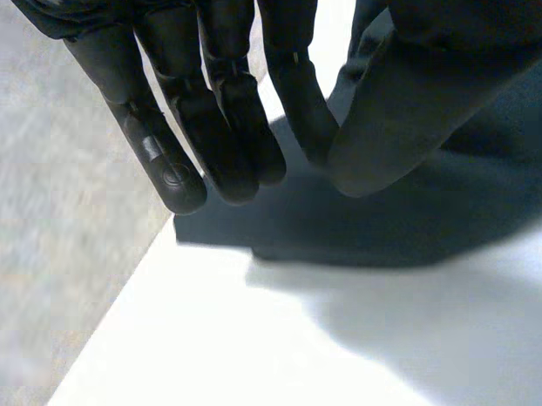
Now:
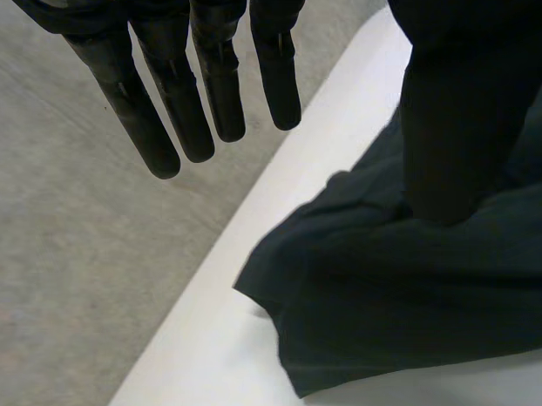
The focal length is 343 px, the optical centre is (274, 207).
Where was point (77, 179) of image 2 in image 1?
[57, 126]
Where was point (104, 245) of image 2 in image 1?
[88, 187]
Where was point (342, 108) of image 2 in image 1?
[314, 52]
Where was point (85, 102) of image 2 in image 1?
[56, 48]
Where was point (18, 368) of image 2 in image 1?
[26, 289]
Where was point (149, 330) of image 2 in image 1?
[135, 260]
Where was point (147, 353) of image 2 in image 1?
[133, 279]
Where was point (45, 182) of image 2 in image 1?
[27, 130]
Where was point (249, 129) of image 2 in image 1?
hidden
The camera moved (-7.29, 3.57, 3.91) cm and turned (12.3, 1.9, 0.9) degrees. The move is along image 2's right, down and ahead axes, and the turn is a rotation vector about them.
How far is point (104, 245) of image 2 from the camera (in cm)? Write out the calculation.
Same point in image 1: (88, 187)
Lens distortion: small
With the camera's turn undone = (88, 187) rotated by (-12.3, -1.9, -0.9) degrees = (71, 265)
Shift in x = 71 - 104 = -33 px
Pixels from centre = 71 - 274 = -203 px
Depth = (focal length * move right - pixels from centre * move ahead) / shift = (343 * (-7.29) - (-203) * 3.91) / (-33) = (-2500.47 - (-793.73)) / (-33) = -1706.74 / (-33) = 51.7 cm
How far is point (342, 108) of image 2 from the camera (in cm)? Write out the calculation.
Same point in image 1: (314, 52)
Lens distortion: small
With the camera's turn undone = (314, 52) rotated by (-12.3, -1.9, -0.9) degrees = (298, 134)
Shift in x = 298 - 342 = -44 px
Pixels from centre = 298 - 274 = 24 px
Depth = (focal length * move right - pixels from centre * move ahead) / shift = (343 * (-7.29) - 24 * 3.91) / (-44) = (-2500.47 - 93.84) / (-44) = -2594.31 / (-44) = 59.0 cm
